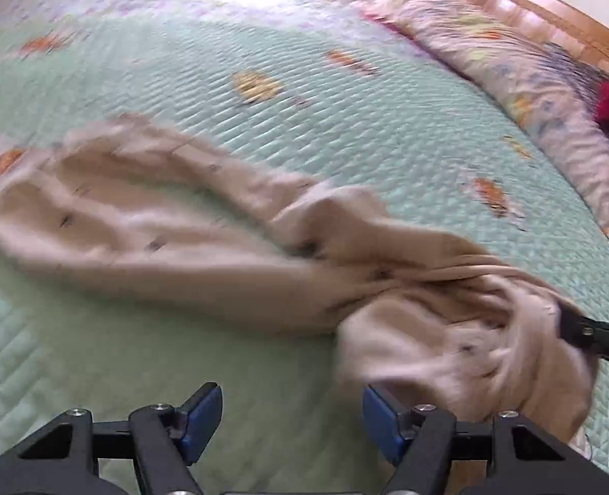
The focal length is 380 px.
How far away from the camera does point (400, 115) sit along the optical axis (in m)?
0.58

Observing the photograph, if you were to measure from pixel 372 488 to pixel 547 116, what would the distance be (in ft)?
3.14

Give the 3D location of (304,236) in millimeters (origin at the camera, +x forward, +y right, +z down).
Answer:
(266, 0, -8)

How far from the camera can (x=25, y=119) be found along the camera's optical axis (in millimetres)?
320

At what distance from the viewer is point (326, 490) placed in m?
0.17

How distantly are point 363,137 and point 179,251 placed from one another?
313 mm

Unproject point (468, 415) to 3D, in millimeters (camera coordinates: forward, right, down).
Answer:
(164, 84, 81)

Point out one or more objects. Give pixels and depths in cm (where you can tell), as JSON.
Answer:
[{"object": "green quilted bedspread", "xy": [10, 382], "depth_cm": 15.6}, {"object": "wooden headboard", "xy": [593, 47]}, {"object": "bunched floral duvet", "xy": [517, 67], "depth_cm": 86.0}]

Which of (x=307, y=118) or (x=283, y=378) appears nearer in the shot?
(x=283, y=378)

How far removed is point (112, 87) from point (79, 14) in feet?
1.62

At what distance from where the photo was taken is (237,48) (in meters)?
0.59

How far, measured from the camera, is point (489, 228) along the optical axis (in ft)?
1.39

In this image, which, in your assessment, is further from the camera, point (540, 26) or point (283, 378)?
point (540, 26)

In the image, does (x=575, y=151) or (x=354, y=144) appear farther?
(x=575, y=151)

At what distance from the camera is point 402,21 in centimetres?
124.9

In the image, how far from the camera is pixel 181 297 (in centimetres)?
22.3

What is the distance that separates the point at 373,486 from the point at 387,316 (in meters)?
0.10

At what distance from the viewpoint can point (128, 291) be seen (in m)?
0.22
